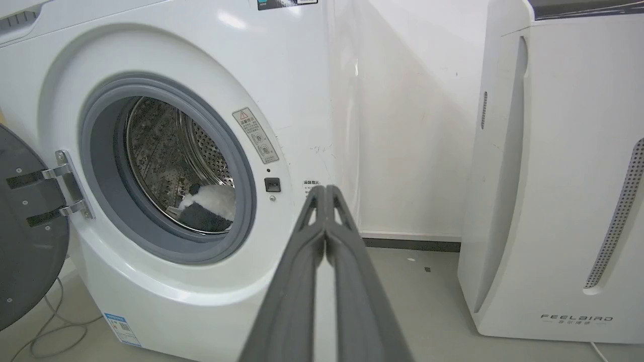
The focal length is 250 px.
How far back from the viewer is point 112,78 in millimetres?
365

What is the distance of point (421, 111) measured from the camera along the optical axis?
0.752 meters

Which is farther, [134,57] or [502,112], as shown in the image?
[502,112]

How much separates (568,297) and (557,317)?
67 mm

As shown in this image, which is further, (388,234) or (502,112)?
(388,234)

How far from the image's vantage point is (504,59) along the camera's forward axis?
43.2cm

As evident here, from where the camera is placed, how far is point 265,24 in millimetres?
271

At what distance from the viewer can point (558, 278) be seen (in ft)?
1.562

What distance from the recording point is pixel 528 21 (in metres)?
0.351

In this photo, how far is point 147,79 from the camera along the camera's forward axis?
34.6 cm

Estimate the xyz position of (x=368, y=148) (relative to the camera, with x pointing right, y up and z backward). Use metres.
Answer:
(0.158, 0.102, -0.830)

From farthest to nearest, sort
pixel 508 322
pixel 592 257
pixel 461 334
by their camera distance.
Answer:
pixel 461 334 > pixel 508 322 > pixel 592 257

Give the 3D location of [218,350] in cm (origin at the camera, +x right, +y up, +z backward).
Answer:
(-22.7, -38.2, -53.8)

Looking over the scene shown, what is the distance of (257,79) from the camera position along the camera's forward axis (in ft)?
0.969

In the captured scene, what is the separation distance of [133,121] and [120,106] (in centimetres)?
6.6

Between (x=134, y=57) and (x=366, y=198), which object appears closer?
(x=134, y=57)

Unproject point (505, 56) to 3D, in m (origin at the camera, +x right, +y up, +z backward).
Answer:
(0.327, 0.217, -0.428)

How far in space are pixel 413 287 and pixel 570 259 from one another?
0.414 meters

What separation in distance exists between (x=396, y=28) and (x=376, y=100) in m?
0.199

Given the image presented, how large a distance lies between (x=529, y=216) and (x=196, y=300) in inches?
25.61

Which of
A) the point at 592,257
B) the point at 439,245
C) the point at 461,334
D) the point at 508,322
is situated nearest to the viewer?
the point at 592,257

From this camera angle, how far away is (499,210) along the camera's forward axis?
497 mm

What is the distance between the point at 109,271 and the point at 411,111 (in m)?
0.866
